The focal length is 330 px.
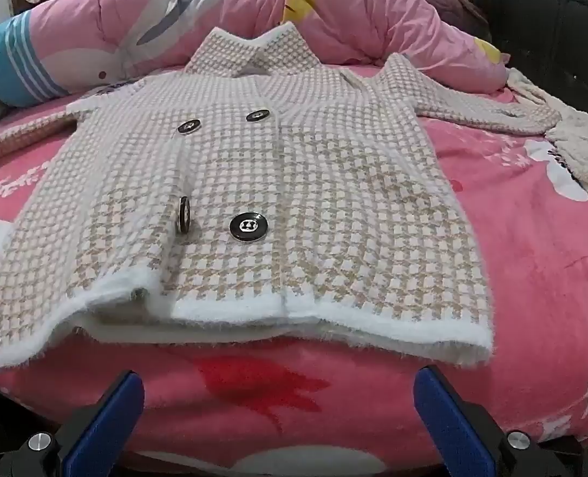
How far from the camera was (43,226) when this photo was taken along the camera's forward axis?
0.246 m

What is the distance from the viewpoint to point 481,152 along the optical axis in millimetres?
387

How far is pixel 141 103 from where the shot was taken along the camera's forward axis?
1.463 ft

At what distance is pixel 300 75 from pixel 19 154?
1.606 feet

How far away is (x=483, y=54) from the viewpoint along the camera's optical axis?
2.047 ft

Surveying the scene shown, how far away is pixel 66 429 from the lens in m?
0.061

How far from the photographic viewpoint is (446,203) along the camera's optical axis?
0.248 meters

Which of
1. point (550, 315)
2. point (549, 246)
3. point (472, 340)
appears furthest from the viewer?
point (549, 246)

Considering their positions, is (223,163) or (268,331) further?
(223,163)

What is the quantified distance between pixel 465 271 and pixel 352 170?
0.475ft

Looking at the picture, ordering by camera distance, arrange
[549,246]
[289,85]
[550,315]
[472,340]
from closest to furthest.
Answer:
[472,340], [550,315], [549,246], [289,85]

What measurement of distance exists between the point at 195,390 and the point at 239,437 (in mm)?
43

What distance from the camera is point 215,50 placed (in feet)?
1.828

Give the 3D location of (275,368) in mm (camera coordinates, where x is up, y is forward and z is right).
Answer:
(-75, 184, -11)

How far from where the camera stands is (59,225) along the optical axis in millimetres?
246

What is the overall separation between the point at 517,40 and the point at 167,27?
109.7cm

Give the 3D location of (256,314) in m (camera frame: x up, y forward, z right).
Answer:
(-0.041, 0.178, -0.020)

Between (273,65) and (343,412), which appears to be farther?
(273,65)

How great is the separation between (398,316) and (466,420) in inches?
4.73

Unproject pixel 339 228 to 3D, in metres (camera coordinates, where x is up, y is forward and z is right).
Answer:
(0.008, 0.240, 0.033)

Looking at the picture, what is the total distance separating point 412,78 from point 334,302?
43.6 cm

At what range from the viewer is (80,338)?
18.1cm

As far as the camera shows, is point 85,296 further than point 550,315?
No
